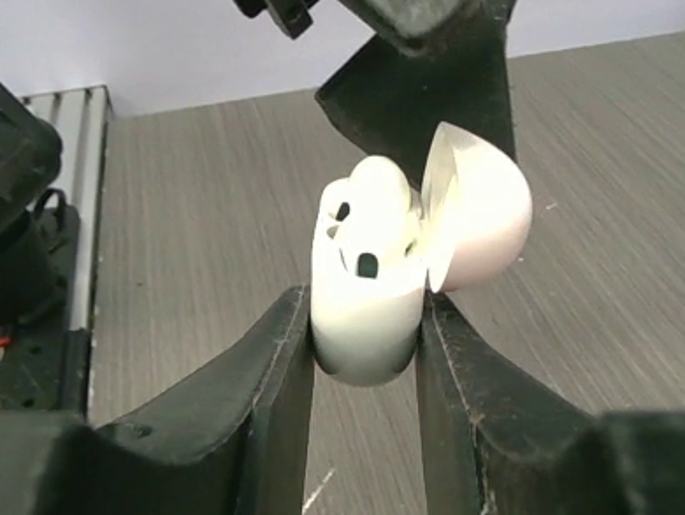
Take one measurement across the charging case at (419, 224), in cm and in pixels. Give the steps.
Real span ~ 4.7 cm
Endpoints: (313, 329), (496, 149)
Apparent span = sqrt((496 - 313)**2 + (329 - 149)**2) = 257 px
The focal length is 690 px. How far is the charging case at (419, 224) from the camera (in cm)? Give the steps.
Distance from the camera = focal length * real span / apparent span = 690 * 4.7 / 257 = 12.6 cm
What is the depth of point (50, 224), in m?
0.504
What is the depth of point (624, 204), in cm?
51.8
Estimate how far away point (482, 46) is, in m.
0.201
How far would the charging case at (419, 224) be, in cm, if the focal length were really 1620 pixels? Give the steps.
Distance from the camera = focal length * real span / apparent span = 1620 * 4.7 / 257 = 29.6 cm
